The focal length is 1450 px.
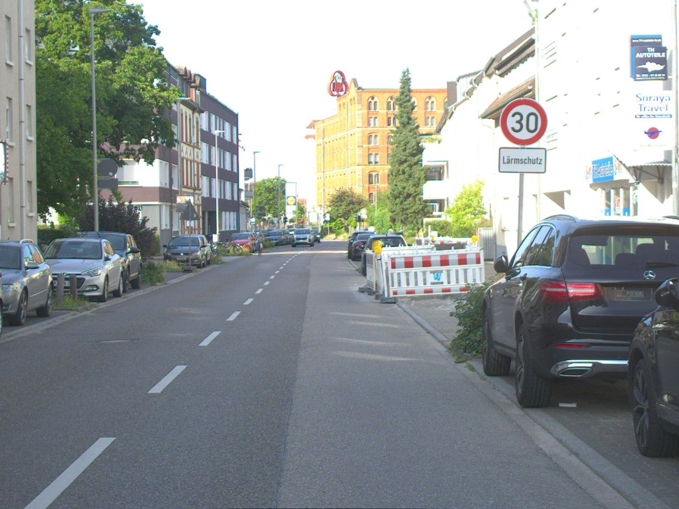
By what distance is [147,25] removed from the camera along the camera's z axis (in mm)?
78138

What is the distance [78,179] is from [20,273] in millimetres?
41149

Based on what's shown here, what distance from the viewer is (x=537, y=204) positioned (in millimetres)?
53921

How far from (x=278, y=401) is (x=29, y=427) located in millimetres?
2356

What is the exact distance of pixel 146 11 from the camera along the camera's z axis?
77.6 meters

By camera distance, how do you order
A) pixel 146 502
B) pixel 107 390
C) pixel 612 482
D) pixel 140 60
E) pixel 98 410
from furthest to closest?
pixel 140 60
pixel 107 390
pixel 98 410
pixel 612 482
pixel 146 502

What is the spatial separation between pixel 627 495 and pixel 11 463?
13.1 ft

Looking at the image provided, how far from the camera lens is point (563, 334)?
11844 millimetres

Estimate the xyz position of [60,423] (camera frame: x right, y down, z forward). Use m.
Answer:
(-2.22, 1.34, 11.54)

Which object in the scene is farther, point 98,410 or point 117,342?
point 117,342

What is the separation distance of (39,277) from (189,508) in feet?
56.7

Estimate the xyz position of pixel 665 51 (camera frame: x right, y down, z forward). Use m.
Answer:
(6.71, -4.15, 30.06)

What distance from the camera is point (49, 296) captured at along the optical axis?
2584 cm

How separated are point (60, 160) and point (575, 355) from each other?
55102 mm

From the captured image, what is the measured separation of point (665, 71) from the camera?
3006cm

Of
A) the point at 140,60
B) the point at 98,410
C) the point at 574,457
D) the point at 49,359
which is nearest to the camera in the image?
the point at 574,457

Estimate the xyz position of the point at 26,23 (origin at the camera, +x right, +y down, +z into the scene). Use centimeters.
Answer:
(-1098, -806, 5083)

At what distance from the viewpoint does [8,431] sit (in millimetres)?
11188

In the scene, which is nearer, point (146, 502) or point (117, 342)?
point (146, 502)

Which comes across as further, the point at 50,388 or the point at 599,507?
the point at 50,388

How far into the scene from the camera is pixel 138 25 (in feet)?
257

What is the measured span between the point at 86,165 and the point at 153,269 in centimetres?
2584

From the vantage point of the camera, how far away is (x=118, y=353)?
18.2m
